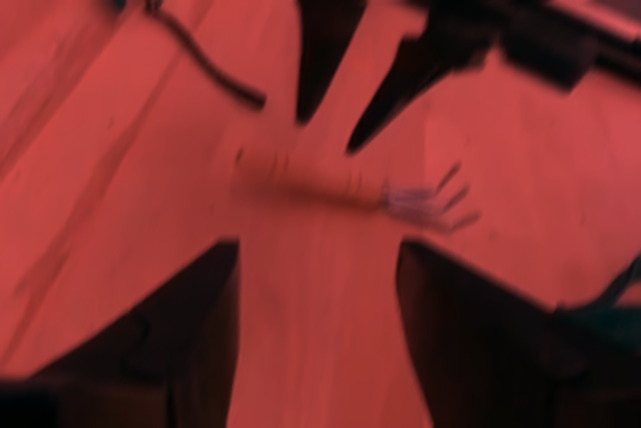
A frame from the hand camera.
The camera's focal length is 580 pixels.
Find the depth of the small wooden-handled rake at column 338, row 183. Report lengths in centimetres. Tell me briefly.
Maybe 35.2 cm.
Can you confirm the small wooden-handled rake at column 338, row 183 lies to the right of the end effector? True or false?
true
